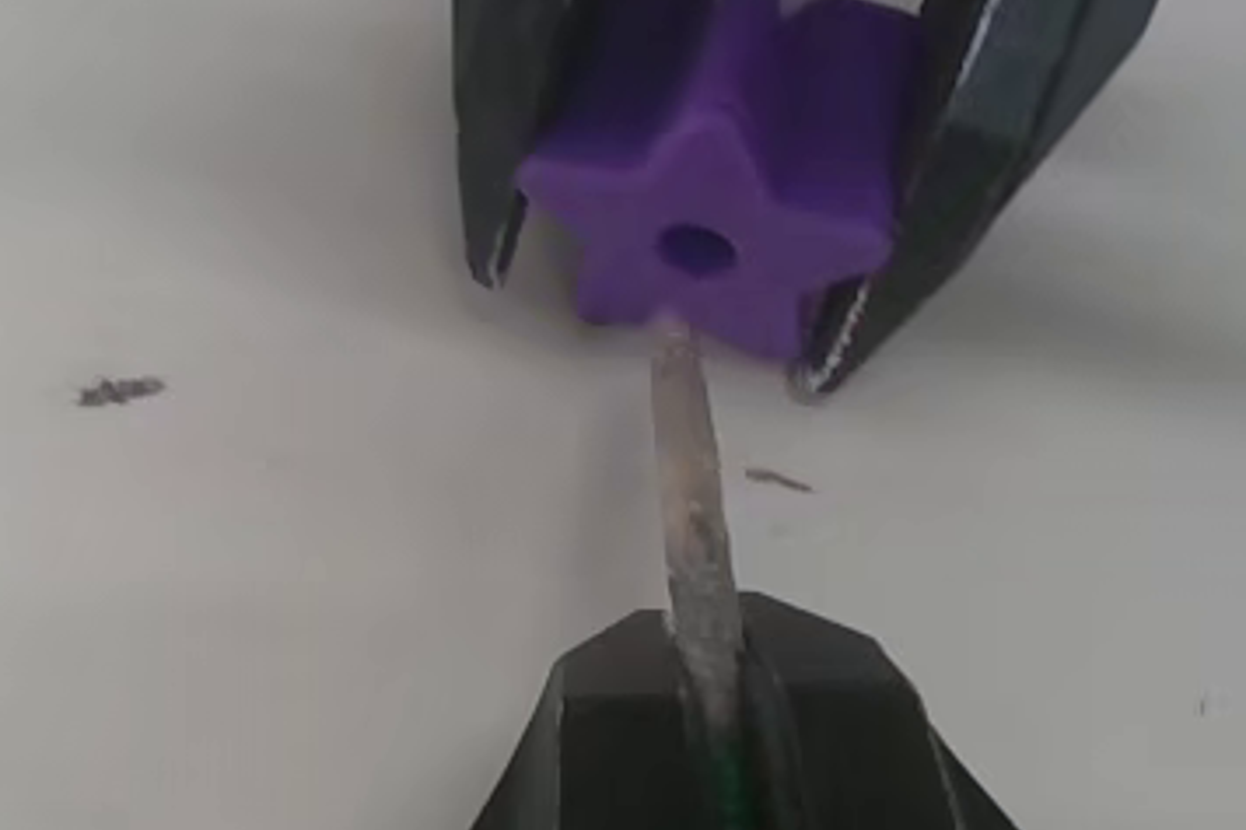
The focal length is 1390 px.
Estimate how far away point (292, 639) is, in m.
0.113
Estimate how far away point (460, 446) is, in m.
0.124
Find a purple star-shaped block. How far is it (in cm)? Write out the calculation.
Pixel: (715, 215)
Endpoints: (581, 59), (894, 208)
Size in pixels = √((894 − 581)² + (208 − 59)²) = 347 px
True size ≈ 3.0 cm
Depth = focal length × true size / size in pixels = 1390 × 3.0 / 347 = 12.0 cm
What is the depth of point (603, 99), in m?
0.118
